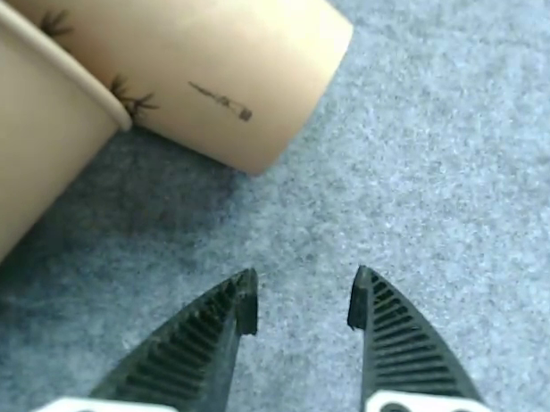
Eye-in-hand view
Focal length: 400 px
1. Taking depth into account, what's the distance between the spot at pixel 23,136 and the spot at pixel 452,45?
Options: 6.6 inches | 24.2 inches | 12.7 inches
6.6 inches
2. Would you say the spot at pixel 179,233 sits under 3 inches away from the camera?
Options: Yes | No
No
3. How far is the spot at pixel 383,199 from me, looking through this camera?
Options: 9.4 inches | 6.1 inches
6.1 inches
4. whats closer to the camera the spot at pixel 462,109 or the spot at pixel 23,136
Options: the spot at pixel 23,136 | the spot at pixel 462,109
the spot at pixel 23,136
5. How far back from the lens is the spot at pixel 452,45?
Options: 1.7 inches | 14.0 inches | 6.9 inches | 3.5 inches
6.9 inches
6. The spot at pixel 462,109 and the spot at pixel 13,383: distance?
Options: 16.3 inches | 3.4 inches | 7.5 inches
7.5 inches
